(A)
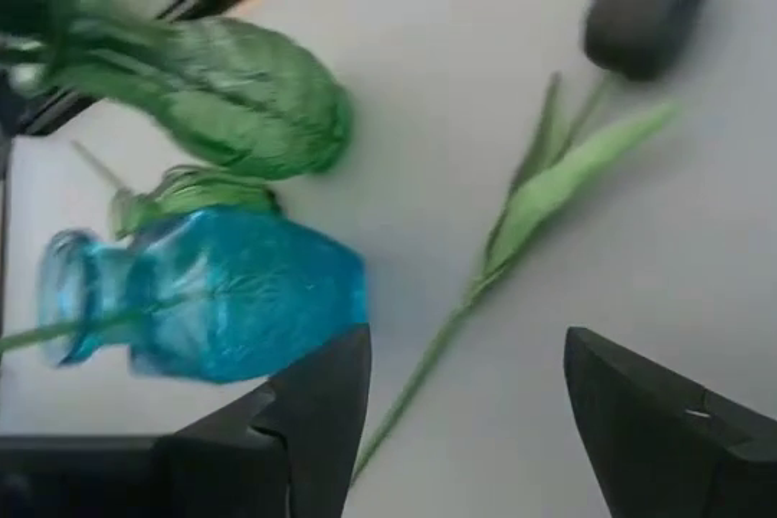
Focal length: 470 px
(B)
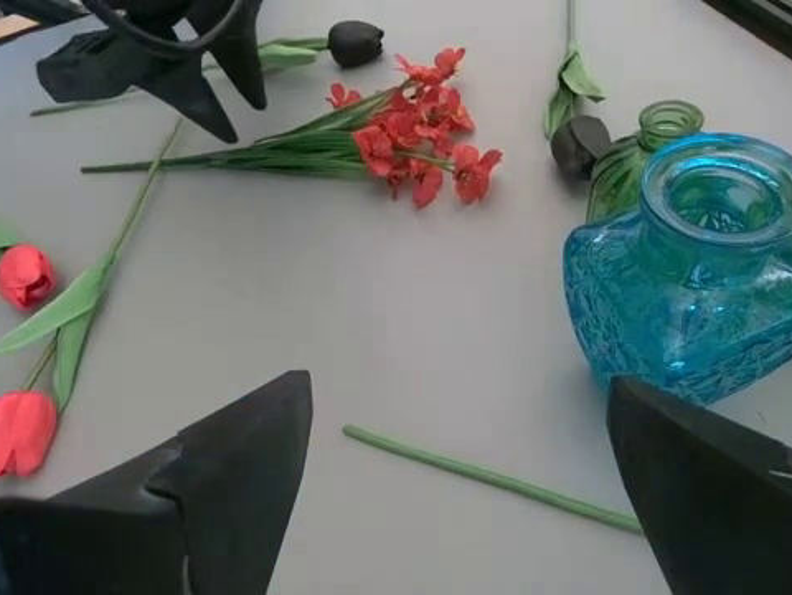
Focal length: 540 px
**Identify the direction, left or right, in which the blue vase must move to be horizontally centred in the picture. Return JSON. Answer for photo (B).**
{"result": "left"}

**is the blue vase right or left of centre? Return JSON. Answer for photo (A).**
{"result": "left"}

